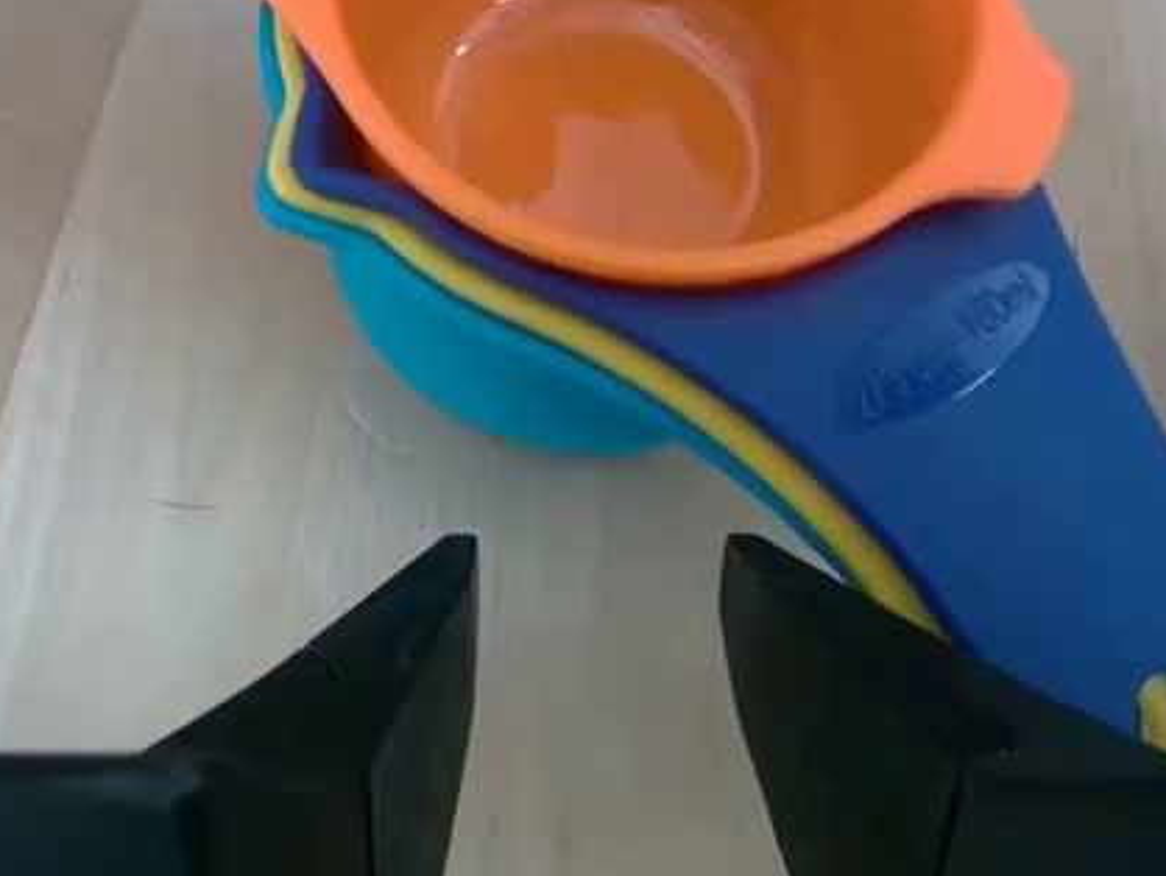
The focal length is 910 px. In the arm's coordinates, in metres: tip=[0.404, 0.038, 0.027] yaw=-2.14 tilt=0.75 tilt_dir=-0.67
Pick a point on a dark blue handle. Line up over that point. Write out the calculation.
Dark blue handle: at (1008, 431)
Spot straight below the gripper: (563, 612)
Offset right in the image ≈ 0.034 m
Offset up in the image ≈ 0.006 m
Image right, in the arm's axes = (cos(yaw), sin(yaw)) = (cos(-2.14), sin(-2.14)) = (-0.539, -0.842)
Image up, in the arm's axes = (-sin(yaw), cos(yaw)) = (0.842, -0.539)
Move = offset right × image right + offset up × image up = 0.034 × (-0.539, -0.842) + 0.006 × (0.842, -0.539) = (-0.013, -0.032) m
New position = tip + move = (0.404, 0.038) + (-0.013, -0.032) = (0.391, 0.006) m
Distance to move = √((-0.013)² + (-0.032)²) = 0.035 m
Lined up to begin with (within 0.02 m)? 0.035 ≥ 0.02, so no
